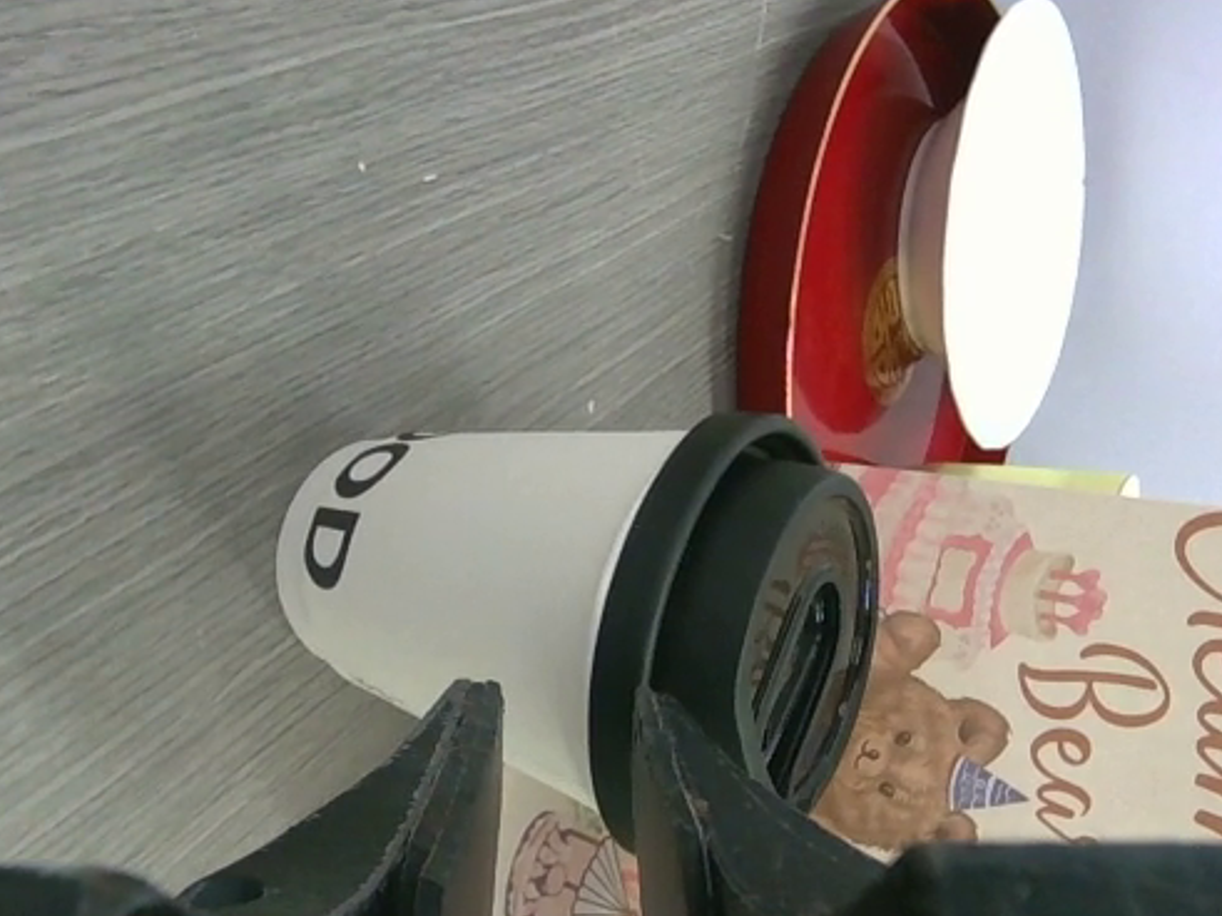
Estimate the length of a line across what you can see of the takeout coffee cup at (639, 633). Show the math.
Physical size ~ 12.4 cm
Endpoints: (320, 655), (873, 617)
Apparent size = sqrt((873 - 320)**2 + (655 - 617)**2) = 554 px
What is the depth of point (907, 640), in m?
0.251
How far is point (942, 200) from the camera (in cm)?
41.9
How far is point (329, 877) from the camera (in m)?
0.077
